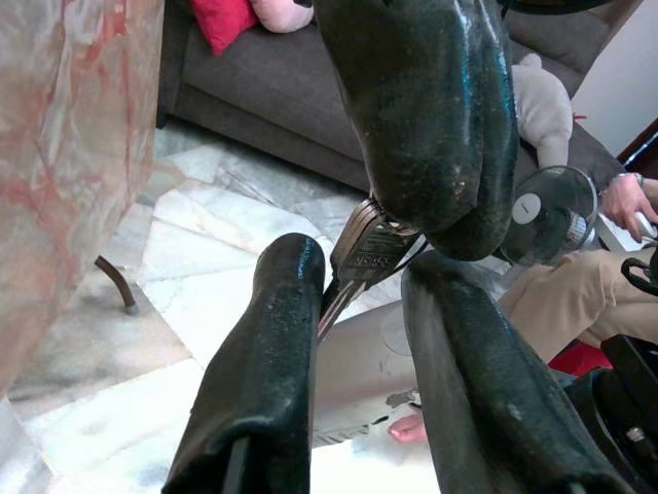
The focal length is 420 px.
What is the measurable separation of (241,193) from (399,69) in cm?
136.6

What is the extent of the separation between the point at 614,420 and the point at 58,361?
36.59 inches

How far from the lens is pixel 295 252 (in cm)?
9.3

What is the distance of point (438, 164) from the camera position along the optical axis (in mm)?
64

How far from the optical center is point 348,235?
3.56 inches

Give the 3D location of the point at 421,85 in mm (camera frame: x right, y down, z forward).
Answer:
(14, -24, 63)

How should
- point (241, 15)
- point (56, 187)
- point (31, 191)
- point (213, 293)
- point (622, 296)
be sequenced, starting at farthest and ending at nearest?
1. point (241, 15)
2. point (213, 293)
3. point (622, 296)
4. point (56, 187)
5. point (31, 191)

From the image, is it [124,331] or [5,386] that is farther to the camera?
[124,331]

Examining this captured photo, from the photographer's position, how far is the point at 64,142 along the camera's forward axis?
53.5 cm

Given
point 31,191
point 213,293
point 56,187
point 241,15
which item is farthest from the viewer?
point 241,15

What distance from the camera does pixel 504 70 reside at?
0.07 m

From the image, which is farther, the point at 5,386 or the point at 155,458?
the point at 155,458

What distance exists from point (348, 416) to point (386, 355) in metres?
0.07

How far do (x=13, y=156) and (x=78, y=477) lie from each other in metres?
0.57

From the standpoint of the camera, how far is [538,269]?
3.291ft

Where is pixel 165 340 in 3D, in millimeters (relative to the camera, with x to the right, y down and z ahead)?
(-374, 215, 934)

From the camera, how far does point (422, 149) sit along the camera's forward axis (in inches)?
2.51

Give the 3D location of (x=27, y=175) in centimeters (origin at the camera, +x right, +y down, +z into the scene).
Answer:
(-34.2, -7.8, 46.5)

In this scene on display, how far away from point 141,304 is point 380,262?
99.8 centimetres

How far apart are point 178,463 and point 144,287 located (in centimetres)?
103.8

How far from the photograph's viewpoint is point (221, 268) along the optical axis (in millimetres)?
1138

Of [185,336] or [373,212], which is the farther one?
[185,336]

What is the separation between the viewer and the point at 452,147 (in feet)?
0.21
